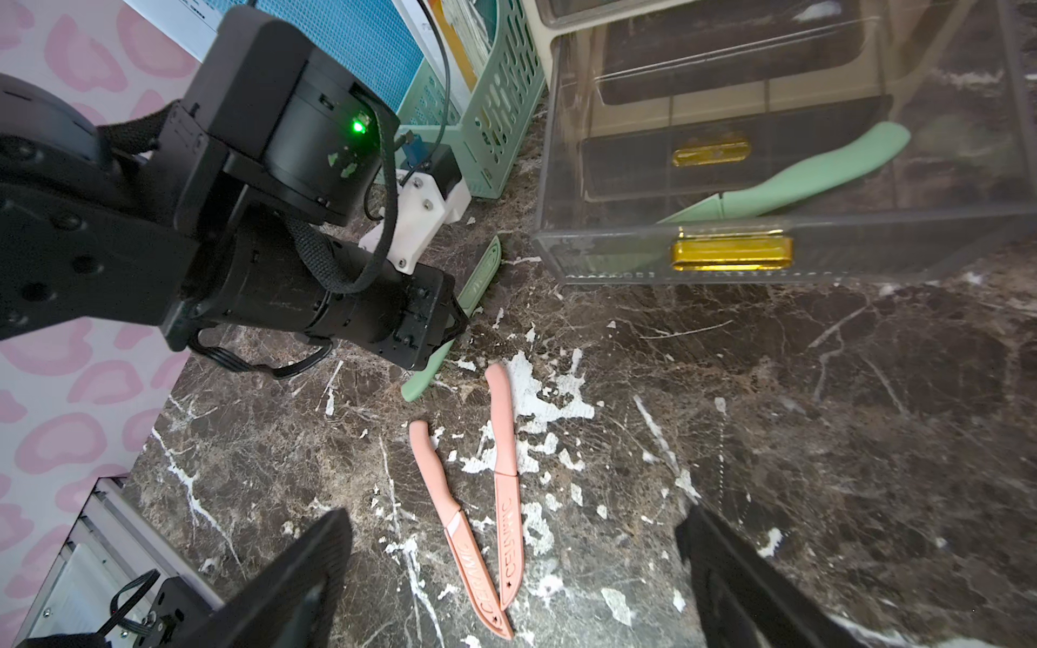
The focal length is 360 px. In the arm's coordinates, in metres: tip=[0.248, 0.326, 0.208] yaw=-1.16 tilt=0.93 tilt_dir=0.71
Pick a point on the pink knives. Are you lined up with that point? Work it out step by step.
Pink knives: at (504, 466)
Where the gripper would land if lowered vertically: (614, 510)
Error right in the picture ≈ -0.083 m
Error up in the picture ≈ 0.028 m
Picture right, in the arm's axes = (cos(yaw), sin(yaw)) = (cos(-1.16), sin(-1.16)) = (0.399, -0.917)
Picture up, in the arm's axes = (-sin(yaw), cos(yaw)) = (0.917, 0.399)
Move = error right * picture right + error up * picture up = -0.083 * (0.399, -0.917) + 0.028 * (0.917, 0.399) = (-0.007, 0.087) m
Target = tip + move = (0.248, 0.326) + (-0.007, 0.087) = (0.241, 0.413) m
Length of the move = sqrt((-0.007)^2 + 0.087^2) = 0.087 m
Lined up (within 0.02 m)? 0.087 >= 0.02, so no
